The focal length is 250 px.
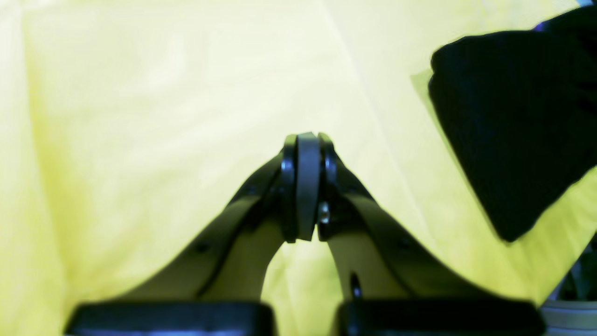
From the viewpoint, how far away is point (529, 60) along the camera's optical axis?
27.1 cm

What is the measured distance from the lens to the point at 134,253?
5.70 inches

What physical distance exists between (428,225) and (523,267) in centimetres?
10.7

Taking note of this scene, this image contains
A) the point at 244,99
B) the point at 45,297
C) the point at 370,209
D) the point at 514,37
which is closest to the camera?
the point at 370,209

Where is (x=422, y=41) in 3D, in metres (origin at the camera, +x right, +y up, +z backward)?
(0.124, 0.134, -0.262)

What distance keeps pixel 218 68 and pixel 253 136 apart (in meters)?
0.060

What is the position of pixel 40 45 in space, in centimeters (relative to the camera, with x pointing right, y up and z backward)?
(-17.4, 8.3, -16.3)

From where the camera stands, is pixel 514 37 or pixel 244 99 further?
pixel 514 37

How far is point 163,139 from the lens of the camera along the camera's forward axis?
0.549ft

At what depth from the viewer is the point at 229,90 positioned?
0.190 m

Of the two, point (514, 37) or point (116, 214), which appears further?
point (514, 37)

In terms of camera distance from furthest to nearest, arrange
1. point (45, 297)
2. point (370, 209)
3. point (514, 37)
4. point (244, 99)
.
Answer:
point (514, 37)
point (244, 99)
point (45, 297)
point (370, 209)

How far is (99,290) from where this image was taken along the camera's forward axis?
0.135 meters

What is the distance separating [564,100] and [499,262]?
0.205 metres

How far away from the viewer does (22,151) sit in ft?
0.472

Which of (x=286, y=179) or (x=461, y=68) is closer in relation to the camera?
(x=286, y=179)

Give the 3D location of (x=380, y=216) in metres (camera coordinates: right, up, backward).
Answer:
(0.023, -0.014, -0.076)

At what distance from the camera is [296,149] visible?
0.328ft

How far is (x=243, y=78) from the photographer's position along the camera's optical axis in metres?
0.195

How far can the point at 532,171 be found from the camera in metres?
0.243

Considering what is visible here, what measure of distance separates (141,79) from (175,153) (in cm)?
6.0

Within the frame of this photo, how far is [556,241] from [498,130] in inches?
4.86

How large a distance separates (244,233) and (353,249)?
3.4 centimetres
